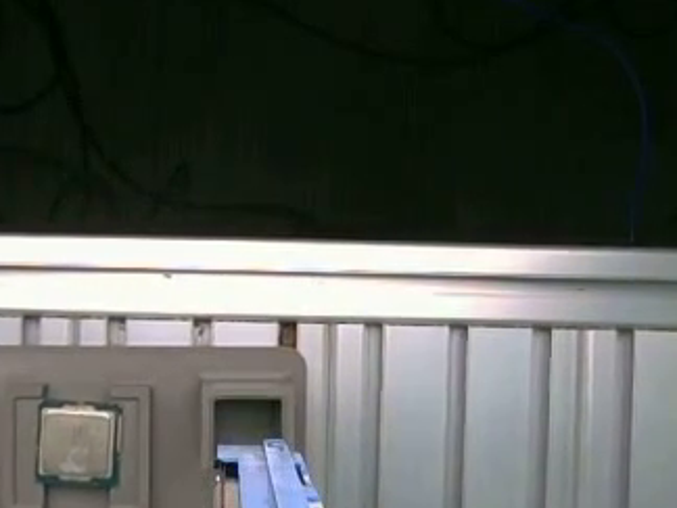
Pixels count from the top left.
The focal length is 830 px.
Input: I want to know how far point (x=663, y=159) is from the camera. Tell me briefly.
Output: Looks like 1.302 m.
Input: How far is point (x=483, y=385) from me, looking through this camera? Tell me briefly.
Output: Approximately 0.396 m.
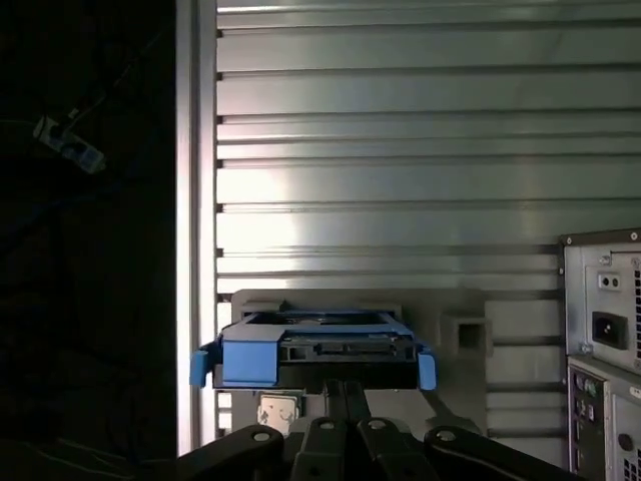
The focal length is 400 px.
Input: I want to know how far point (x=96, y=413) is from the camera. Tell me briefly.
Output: Looks like 1.169 m.
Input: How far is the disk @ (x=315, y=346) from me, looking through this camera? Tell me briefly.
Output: Approximately 0.194 m.
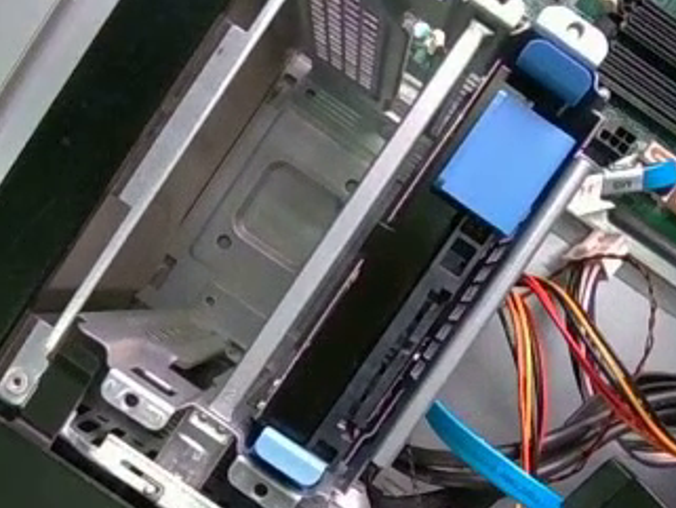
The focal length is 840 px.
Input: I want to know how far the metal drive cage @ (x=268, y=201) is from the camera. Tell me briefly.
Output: Looks like 0.343 m.
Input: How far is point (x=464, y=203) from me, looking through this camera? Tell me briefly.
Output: Approximately 0.188 m.
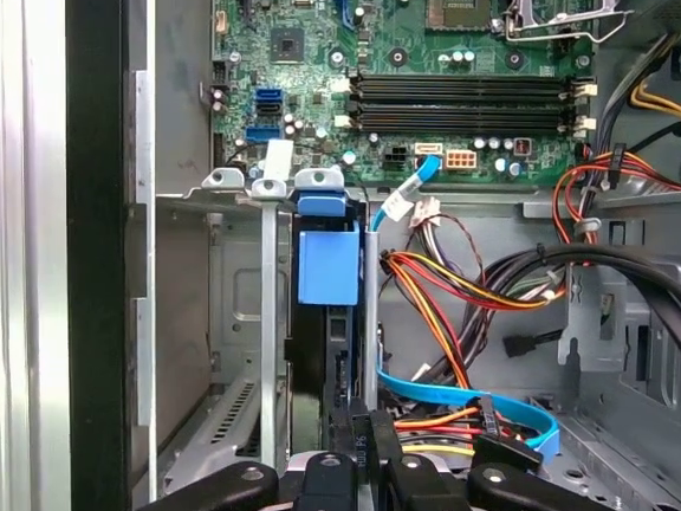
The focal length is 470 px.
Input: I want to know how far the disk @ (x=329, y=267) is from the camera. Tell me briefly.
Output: Looks like 0.166 m.
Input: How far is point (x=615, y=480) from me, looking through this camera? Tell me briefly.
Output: Approximately 0.214 m.
